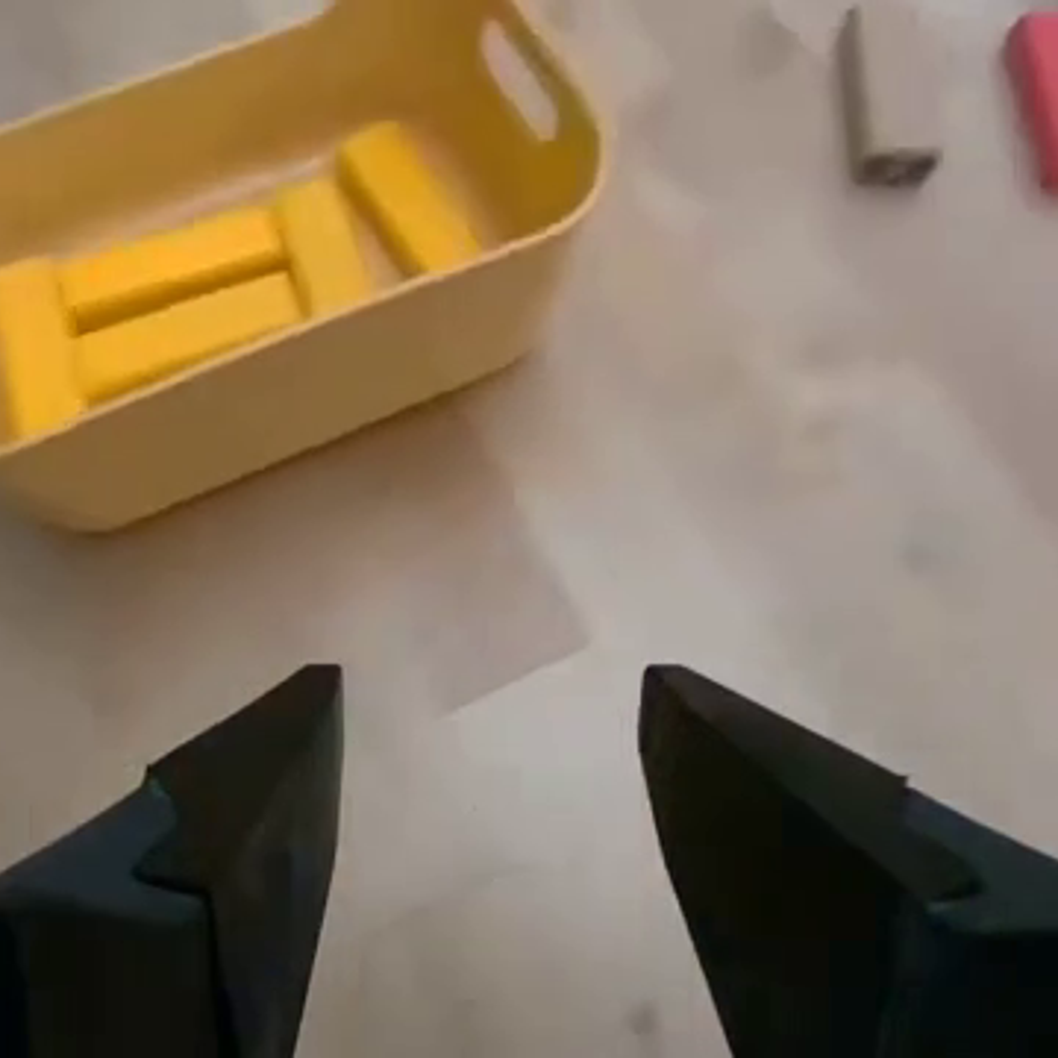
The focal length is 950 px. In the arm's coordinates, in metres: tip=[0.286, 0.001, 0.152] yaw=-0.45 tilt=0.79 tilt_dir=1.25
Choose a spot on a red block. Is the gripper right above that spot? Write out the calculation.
Red block: at (1056, 60)
Spot straight below the gripper: (521, 844)
Error right in the image ≈ 0.199 m
Error up in the image ≈ 0.263 m
Image right, in the arm's axes = (cos(yaw), sin(yaw)) = (cos(-0.45), sin(-0.45)) = (0.900, -0.435)
Image up, in the arm's axes = (-sin(yaw), cos(yaw)) = (0.435, 0.900)
Move = error right · image right + error up · image up = 0.199 · (0.900, -0.435) + 0.263 · (0.435, 0.900) = (0.294, 0.150) m
Goal = tip + move = (0.286, 0.001) + (0.294, 0.150) = (0.580, 0.151) m
Distance to move = √(0.294² + 0.150²) = 0.330 m
Lined up (within 0.02 m)? 0.330 ≥ 0.02, so no
